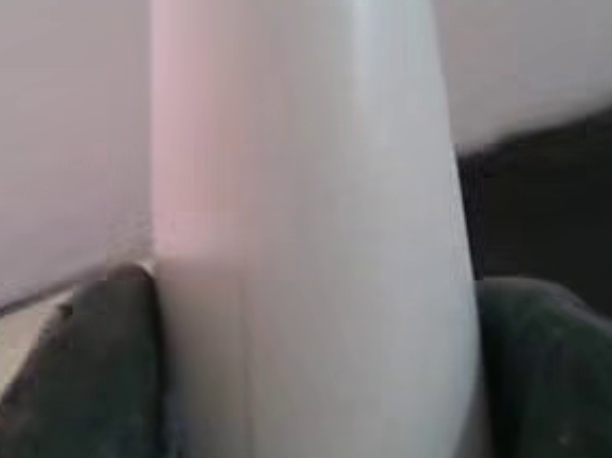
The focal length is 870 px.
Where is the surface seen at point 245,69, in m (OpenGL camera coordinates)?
(-0.006, 0.014, -0.078)

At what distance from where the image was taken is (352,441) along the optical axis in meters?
0.072

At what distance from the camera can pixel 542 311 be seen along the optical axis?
0.258 ft

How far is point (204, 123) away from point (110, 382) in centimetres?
2.5

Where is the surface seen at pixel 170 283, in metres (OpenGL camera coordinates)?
(-0.013, -0.005, -0.082)

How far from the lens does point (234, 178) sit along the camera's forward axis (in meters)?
0.078

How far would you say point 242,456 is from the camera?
0.241ft

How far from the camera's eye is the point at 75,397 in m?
0.067

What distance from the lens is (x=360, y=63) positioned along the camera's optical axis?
0.078 m

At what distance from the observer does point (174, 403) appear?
8.0 cm

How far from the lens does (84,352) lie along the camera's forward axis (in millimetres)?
72

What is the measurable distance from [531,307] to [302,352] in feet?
0.072

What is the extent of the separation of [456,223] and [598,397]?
0.073 ft

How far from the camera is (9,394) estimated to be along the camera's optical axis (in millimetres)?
69

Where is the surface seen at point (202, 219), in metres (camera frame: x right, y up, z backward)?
(-0.010, 0.001, -0.079)

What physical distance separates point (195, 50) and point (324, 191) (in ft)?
0.062
